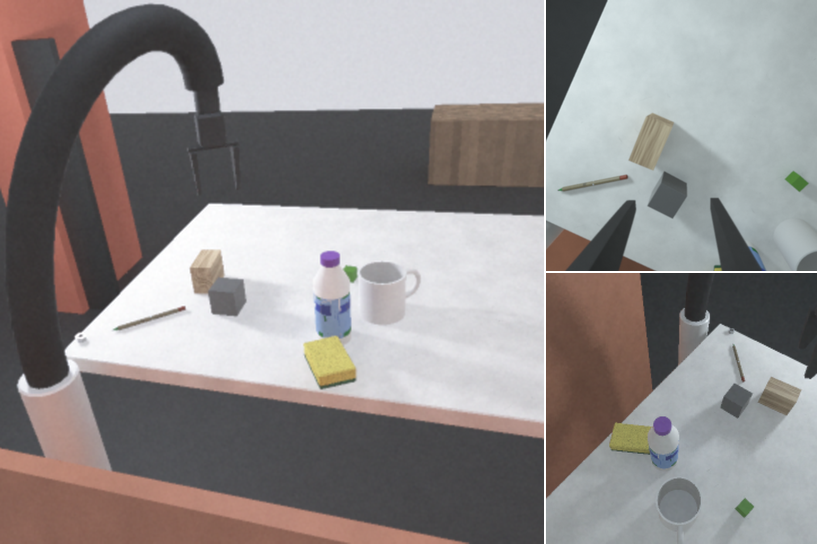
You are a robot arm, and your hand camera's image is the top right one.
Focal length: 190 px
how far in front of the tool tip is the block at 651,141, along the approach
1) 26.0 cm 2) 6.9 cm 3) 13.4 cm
3
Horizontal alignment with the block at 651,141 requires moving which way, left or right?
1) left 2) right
1
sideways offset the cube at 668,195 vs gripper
1.6 cm left.
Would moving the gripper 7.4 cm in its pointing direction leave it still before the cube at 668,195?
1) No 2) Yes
2
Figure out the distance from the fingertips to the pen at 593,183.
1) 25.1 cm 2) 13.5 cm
1
